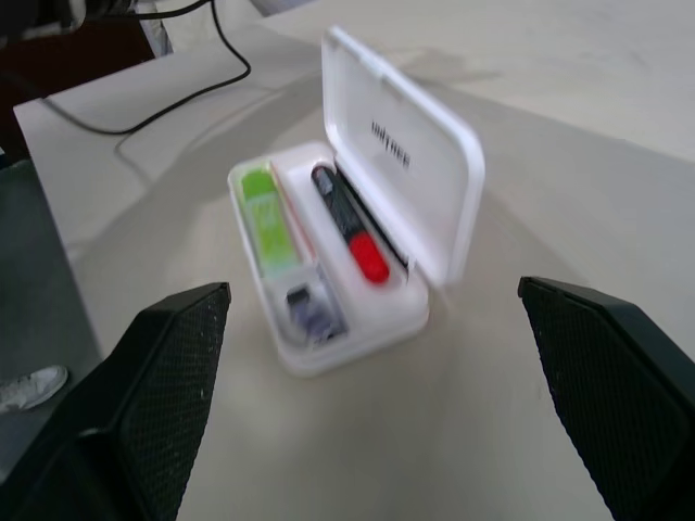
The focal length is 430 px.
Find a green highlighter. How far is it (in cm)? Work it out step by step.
Location: (274, 244)
Edge pixels: (249, 226), (282, 216)
Size in the image = √((282 − 249)² + (226 − 216)²) = 34 px
True size ≈ 2.5 cm
Depth = focal length × true size / size in the image = 430 × 2.5 / 34 = 31.6 cm
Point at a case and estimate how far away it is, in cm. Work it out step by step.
Location: (408, 157)
Edge pixels: (271, 331), (433, 98)
Size in the image = √((433 − 271)² + (331 − 98)²) = 284 px
True size ≈ 15.4 cm
Depth = focal length × true size / size in the image = 430 × 15.4 / 284 = 23.3 cm
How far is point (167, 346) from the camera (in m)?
0.068
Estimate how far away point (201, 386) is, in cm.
8.1
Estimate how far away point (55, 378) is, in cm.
104.6
